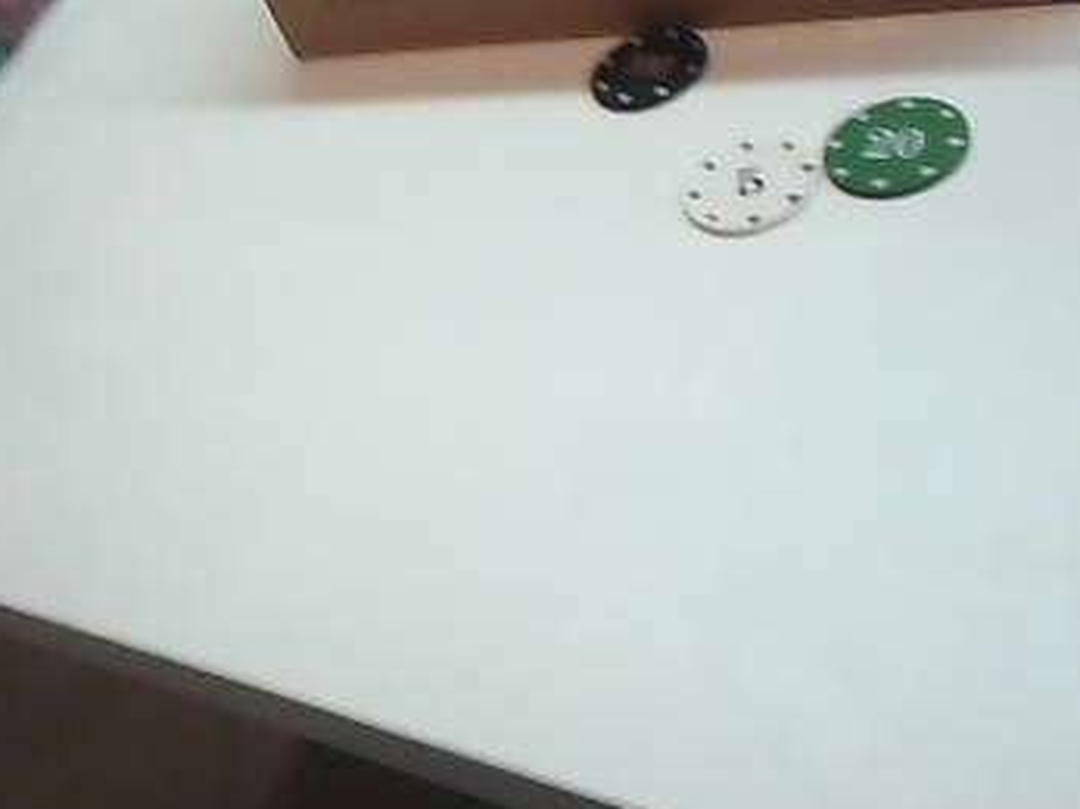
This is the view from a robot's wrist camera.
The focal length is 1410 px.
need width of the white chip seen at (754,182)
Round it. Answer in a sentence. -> The true width of the white chip seen at (754,182) is 4 cm.
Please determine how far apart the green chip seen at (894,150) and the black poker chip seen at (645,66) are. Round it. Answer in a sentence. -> The distance of the green chip seen at (894,150) from the black poker chip seen at (645,66) is about 10 cm.
